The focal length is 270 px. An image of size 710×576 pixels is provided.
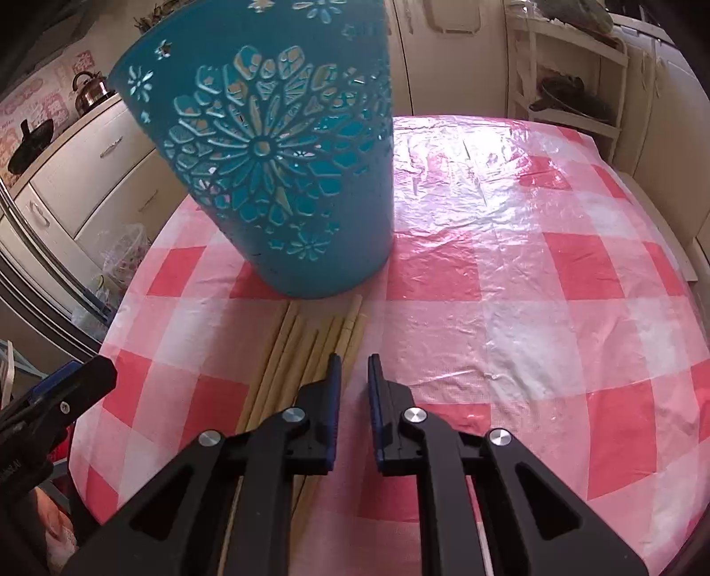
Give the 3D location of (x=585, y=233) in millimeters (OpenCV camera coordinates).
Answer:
(175, -48, 148)

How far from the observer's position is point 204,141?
0.236 ft

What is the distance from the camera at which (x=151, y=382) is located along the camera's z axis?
5.78 inches

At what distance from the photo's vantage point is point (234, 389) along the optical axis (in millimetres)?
137

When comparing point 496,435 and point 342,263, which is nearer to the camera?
point 496,435

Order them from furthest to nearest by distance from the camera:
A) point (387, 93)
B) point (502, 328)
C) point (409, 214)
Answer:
point (409, 214) > point (502, 328) > point (387, 93)

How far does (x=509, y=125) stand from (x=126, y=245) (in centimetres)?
113.3

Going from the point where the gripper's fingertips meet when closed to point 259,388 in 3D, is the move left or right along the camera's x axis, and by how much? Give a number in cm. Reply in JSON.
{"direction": "left", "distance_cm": 5.3}

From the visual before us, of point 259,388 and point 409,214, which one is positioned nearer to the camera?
point 259,388

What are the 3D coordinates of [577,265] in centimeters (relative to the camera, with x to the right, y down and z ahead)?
(14.8, -2.1, 13.7)

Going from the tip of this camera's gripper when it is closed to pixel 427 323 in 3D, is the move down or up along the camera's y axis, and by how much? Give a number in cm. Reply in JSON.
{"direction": "up", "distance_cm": 2.2}

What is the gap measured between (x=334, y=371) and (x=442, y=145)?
0.248 metres

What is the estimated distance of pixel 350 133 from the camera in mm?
89

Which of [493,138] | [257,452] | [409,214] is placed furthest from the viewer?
[493,138]

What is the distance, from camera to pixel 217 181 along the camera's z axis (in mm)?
88

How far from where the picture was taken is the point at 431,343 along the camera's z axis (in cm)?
13.4

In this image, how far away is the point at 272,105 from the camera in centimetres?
6.7

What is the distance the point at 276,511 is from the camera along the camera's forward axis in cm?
4.4

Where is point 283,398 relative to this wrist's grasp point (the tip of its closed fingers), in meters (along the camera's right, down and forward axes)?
(-0.038, 0.016, 0.000)

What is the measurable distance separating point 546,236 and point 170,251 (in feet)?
1.081

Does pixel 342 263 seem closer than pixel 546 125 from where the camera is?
Yes

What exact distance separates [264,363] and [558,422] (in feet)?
0.519

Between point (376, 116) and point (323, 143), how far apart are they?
2.7 cm

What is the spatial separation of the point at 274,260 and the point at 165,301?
5.22 inches

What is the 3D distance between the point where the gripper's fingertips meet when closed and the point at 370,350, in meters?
0.014

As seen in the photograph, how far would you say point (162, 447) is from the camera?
11.8cm

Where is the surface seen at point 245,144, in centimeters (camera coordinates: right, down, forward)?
(-3.8, -5.2, 7.6)
